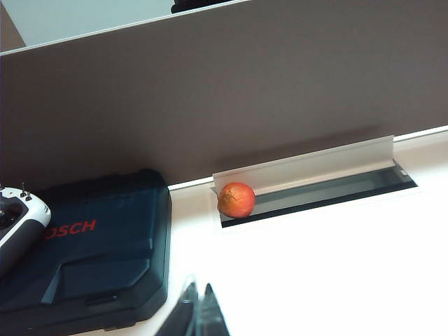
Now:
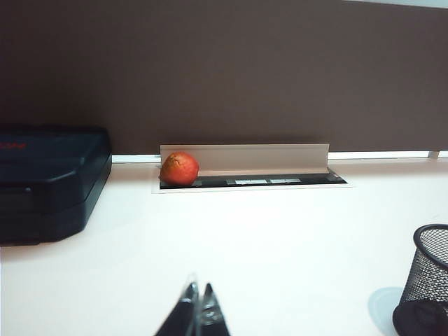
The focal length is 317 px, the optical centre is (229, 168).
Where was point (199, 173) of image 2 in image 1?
[256, 195]
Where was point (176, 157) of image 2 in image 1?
[231, 192]
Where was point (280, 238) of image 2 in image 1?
[352, 292]
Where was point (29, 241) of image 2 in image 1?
[127, 323]
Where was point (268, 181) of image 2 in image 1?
[328, 195]
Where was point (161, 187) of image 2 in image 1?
[222, 224]
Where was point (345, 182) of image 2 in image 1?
[413, 184]
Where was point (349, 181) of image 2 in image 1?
[418, 181]
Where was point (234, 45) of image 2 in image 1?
[272, 59]
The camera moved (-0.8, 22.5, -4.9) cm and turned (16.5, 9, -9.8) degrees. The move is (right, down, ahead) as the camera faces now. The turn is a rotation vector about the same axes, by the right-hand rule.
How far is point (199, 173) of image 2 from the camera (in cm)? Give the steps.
Match in image 1: (256, 195)
Lens distortion: small
Corrected for the turn = (256, 195) rotated by (-16.5, -9, 9.8) degrees = (193, 292)
Shift in y = 292 - 173 = 119 px
Pixels from centre = 292 - 168 = 124 px
Depth = (focal length * move down - pixels from centre * move ahead) / shift = (317 * 22.5 - 124 * (-4.9)) / 119 = (7132.5 - (-607.6)) / 119 = 7740.1 / 119 = 65.0 cm
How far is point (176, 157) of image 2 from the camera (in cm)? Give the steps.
Match in image 1: (231, 192)
Lens distortion: small
Corrected for the turn = (231, 192) rotated by (-16.5, -9, 9.8) degrees = (166, 285)
Shift in y = 285 - 157 = 128 px
Pixels from centre = 285 - 168 = 117 px
Depth = (focal length * move down - pixels from centre * move ahead) / shift = (317 * 22.5 - 117 * (-4.9)) / 128 = (7132.5 - (-573.3)) / 128 = 7705.8 / 128 = 60.2 cm
